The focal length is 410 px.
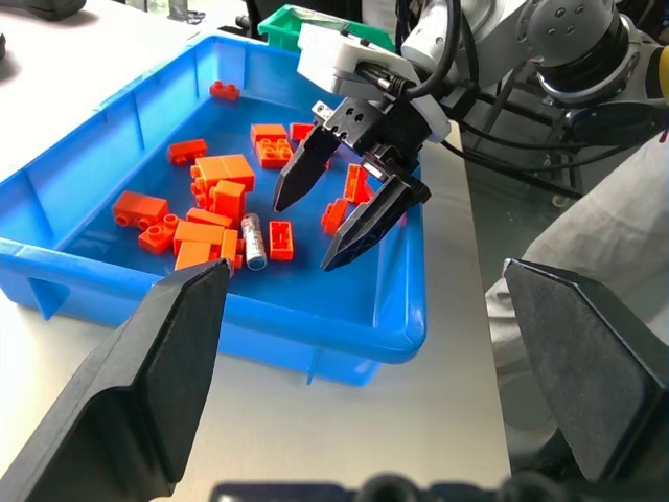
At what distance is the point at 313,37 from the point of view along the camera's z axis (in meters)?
0.226

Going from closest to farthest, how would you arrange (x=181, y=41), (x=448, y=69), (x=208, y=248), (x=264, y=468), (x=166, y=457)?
(x=166, y=457), (x=264, y=468), (x=448, y=69), (x=208, y=248), (x=181, y=41)

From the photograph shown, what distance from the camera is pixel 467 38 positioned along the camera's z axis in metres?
0.245

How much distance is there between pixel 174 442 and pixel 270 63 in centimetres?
44.6

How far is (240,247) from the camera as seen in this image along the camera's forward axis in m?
0.273

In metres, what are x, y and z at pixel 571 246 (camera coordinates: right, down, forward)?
(0.404, -0.012, 0.697)

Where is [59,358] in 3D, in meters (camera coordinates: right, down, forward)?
(-0.140, 0.054, 0.209)

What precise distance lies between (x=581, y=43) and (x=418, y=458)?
0.863 feet

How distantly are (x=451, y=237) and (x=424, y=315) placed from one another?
161 mm

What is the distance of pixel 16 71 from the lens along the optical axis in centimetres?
41.6

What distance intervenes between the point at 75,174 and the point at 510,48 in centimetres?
28.2

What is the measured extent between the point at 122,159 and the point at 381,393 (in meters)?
0.246

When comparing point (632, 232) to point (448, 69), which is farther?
point (632, 232)

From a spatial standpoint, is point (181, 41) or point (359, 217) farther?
point (181, 41)

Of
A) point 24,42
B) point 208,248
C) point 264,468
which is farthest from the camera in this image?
point 24,42

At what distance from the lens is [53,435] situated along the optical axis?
0.180 ft

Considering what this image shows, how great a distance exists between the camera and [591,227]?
667mm

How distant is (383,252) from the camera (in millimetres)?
305

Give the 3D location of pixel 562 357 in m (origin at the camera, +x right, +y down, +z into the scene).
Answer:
(0.044, 0.020, 0.079)

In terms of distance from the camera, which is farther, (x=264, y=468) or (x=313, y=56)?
(x=313, y=56)

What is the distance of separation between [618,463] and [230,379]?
0.617ft

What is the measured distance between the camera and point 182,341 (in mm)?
73

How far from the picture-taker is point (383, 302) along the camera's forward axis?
0.263 meters
